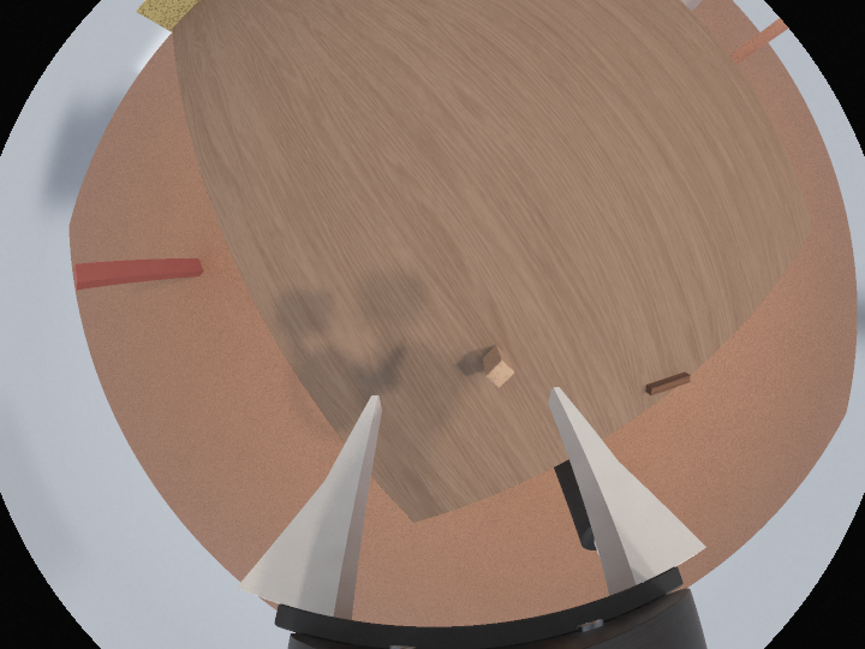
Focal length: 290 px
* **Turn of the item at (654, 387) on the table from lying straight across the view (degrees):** 12
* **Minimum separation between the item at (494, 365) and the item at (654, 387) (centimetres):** 17.2
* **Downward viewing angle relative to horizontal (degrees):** 78
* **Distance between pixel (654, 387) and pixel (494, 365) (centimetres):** 19.6
